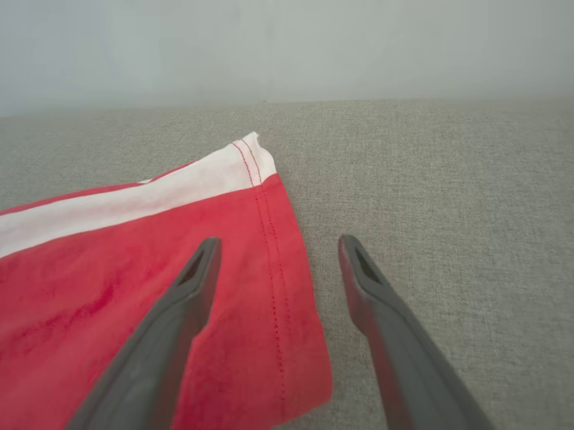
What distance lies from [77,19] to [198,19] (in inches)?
6.73

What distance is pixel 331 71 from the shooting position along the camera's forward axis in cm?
37.6

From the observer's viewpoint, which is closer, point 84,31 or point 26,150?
point 26,150

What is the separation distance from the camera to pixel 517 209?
0.462ft

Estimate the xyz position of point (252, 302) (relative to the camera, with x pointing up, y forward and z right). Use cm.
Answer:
(-4.0, 13.2, -1.6)

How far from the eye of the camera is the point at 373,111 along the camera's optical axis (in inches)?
8.50

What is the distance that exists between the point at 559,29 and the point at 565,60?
37 mm

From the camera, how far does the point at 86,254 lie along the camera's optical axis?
0.528 ft

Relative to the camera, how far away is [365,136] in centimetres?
19.9

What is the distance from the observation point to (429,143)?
0.598ft

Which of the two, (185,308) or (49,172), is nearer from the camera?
(185,308)

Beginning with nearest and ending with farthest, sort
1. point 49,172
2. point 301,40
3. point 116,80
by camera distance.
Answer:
point 49,172, point 301,40, point 116,80

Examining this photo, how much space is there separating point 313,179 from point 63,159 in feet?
0.742

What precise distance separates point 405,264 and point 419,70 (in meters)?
0.307

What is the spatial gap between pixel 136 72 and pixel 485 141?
45.3 cm

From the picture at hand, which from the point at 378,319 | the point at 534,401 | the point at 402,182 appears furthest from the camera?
the point at 402,182

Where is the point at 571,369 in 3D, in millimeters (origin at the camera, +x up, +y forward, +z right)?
(-57, 98, 105)

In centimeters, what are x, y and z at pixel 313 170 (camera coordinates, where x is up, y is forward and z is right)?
(2.8, 18.5, 1.7)

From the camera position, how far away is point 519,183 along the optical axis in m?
0.151

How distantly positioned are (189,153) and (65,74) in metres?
0.398

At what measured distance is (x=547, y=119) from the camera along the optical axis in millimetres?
178

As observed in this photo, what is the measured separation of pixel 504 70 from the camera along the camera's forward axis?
328mm

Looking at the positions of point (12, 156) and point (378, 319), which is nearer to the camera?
point (378, 319)
